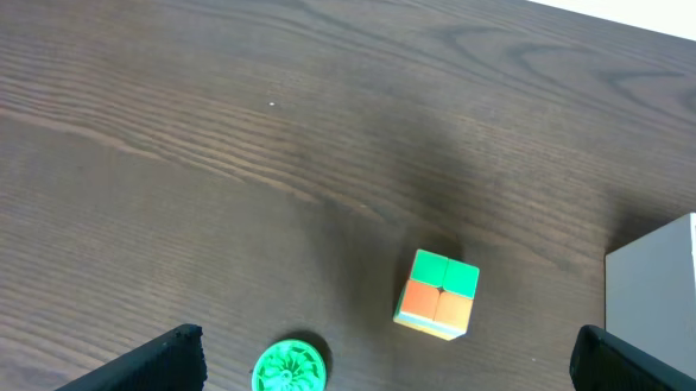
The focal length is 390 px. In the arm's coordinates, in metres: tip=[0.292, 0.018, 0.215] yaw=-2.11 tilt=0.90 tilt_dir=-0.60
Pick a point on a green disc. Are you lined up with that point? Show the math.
Green disc: at (289, 377)
Going straight down, the gripper lands at: (357, 377)
Gap right in the image ~ -0.049 m
Gap up in the image ~ -0.001 m
Image right, in the arm's axes = (cos(yaw), sin(yaw)) = (cos(-2.11), sin(-2.11)) = (-0.513, -0.858)
Image up, in the arm's axes = (-sin(yaw), cos(yaw)) = (0.858, -0.513)
Move = gap right * image right + gap up * image up = -0.049 * (-0.513, -0.858) + (-0.001) * (0.858, -0.513) = (0.024, 0.043) m
Goal = tip + move = (0.292, 0.018) + (0.024, 0.043) = (0.316, 0.061) m
Length of the move = sqrt(0.024**2 + 0.043**2) = 0.049 m
Lined up (within 0.02 m)? 0.049 >= 0.02, so no
